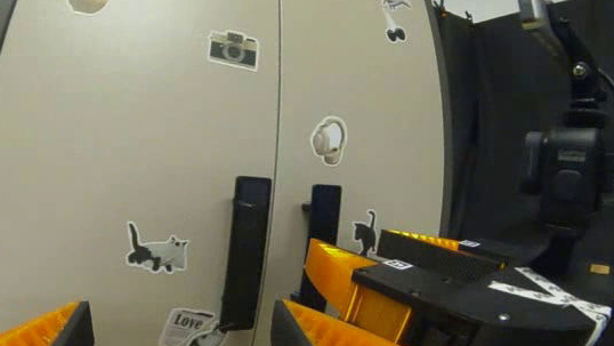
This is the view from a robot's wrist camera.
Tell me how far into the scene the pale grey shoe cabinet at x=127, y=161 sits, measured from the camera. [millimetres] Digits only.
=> 257
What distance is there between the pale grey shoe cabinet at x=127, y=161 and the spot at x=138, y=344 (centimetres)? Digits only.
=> 18.1
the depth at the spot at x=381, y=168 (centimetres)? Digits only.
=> 39.3
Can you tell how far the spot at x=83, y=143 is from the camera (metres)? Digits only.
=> 0.238
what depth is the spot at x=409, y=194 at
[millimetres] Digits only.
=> 414
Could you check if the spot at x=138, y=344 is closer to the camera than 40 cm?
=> yep
